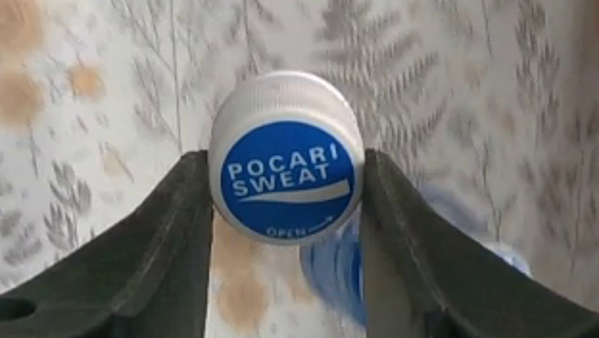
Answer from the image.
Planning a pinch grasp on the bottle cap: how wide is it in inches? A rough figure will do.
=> About 1 inch.
